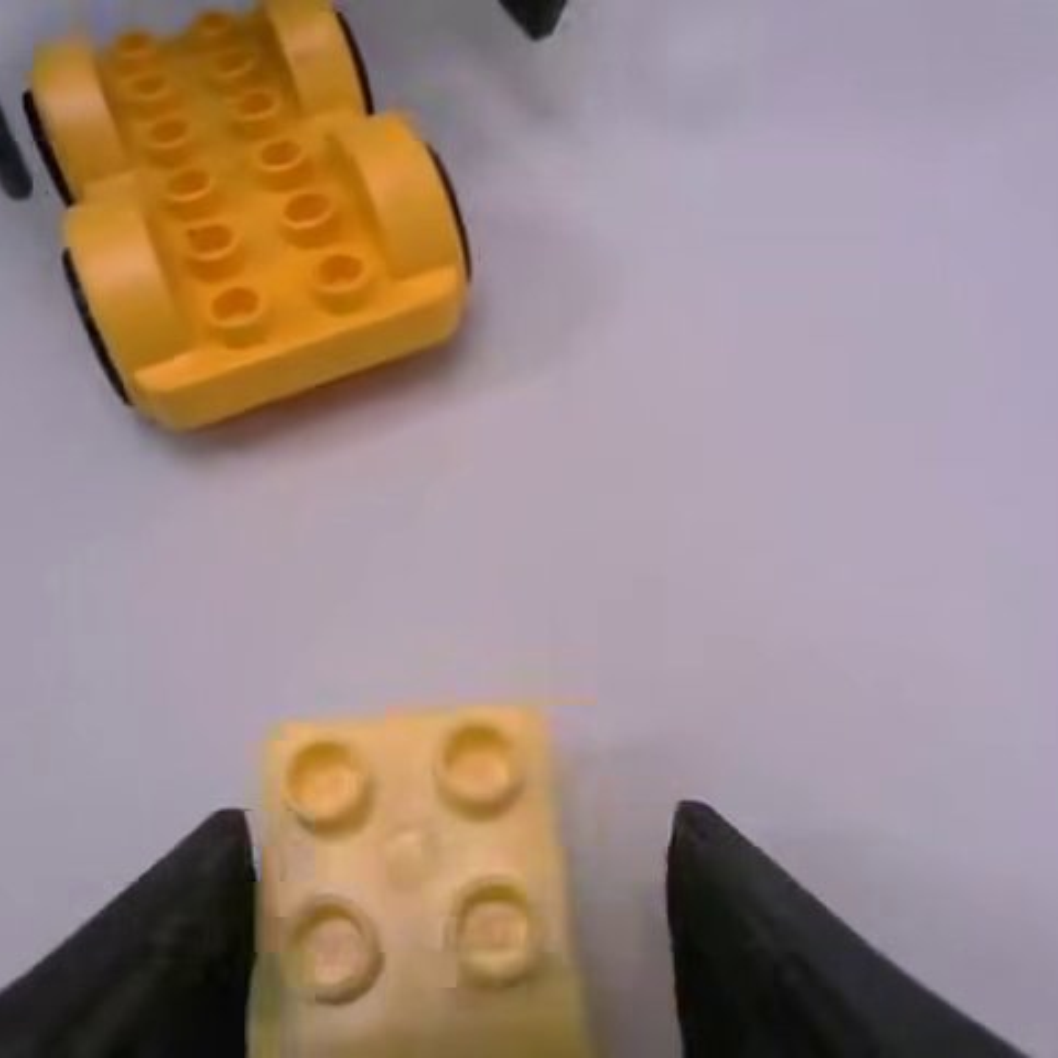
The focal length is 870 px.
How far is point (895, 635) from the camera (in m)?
0.119
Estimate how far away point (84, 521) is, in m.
0.138
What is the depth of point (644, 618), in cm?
12.3
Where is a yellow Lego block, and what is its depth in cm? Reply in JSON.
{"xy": [415, 904], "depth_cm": 8.5}
